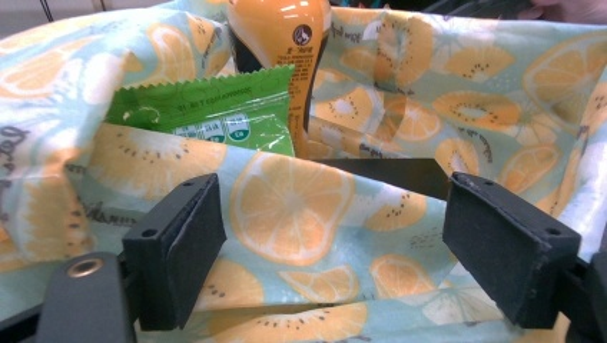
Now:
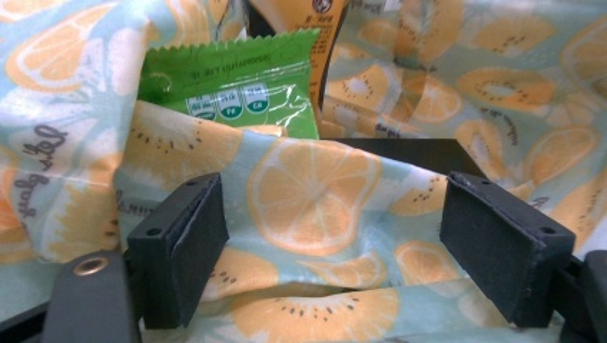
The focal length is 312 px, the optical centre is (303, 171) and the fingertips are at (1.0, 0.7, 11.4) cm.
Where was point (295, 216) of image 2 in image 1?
[274, 227]
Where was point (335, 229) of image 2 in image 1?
[311, 242]
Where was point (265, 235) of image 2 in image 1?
[247, 244]
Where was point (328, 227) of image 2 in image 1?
[304, 240]
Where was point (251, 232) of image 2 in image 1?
[233, 241]
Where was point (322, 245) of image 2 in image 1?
[299, 256]
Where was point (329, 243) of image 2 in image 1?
[306, 255]
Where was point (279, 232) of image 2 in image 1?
[260, 242]
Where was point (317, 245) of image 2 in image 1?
[294, 256]
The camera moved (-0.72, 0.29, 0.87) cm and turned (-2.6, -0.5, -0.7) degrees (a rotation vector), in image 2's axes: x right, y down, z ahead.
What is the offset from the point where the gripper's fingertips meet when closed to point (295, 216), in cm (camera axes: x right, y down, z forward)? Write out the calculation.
In image 1: (274, 227)
Lens distortion: small
Without the rotation = (274, 227) rotated by (2.6, 0.5, 0.7) degrees = (276, 212)
Parallax in x = 276 - 295 = -19 px
Pixels from centre = 276 - 303 = -27 px
Depth = (focal length * move right - pixels from centre * move ahead) / parallax = (312 * (-0.72) - (-27) * 0.87) / (-19) = (-224.64 - (-23.49)) / (-19) = -201.15 / (-19) = 10.6 cm
Right of the camera = (x - centre x) * depth / focal length = (295 - 303) * 10.6 / 312 = -0.3 cm
Down from the camera = (y - centre y) * depth / focal length = (216 - 171) * 10.6 / 312 = 1.5 cm
Offset = (right, down, depth) - fingertips = (-0.3, 1.5, 10.6) - (1.0, 0.7, 11.4) = (-1.3, 0.8, -0.8) cm
Between the fingers? yes
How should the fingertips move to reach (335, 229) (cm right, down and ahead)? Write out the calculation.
In image 1: (311, 242)
Lens distortion: small
Without the rotation = (311, 242) rotated by (2.6, 0.5, 0.7) degrees = (313, 227)
Parallax in x = 313 - 335 = -22 px
Pixels from centre = 313 - 303 = 10 px
Depth = (focal length * move right - pixels from centre * move ahead) / parallax = (312 * (-0.72) - 10 * 0.87) / (-22) = (-224.64 - 8.7) / (-22) = -233.34 / (-22) = 10.6 cm
Right of the camera = (x - centre x) * depth / focal length = (335 - 303) * 10.6 / 312 = 1.1 cm
Down from the camera = (y - centre y) * depth / focal length = (229 - 171) * 10.6 / 312 = 2.0 cm
Offset = (right, down, depth) - fingertips = (1.1, 2.0, 10.6) - (1.0, 0.7, 11.4) = (0.1, 1.3, -0.8) cm
Between the fingers? yes
